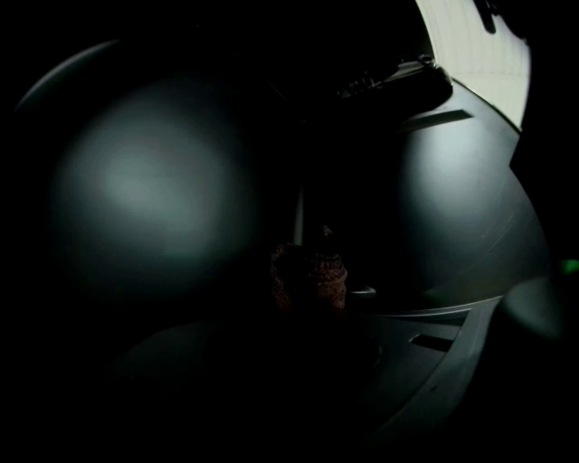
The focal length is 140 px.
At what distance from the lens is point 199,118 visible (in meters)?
0.093

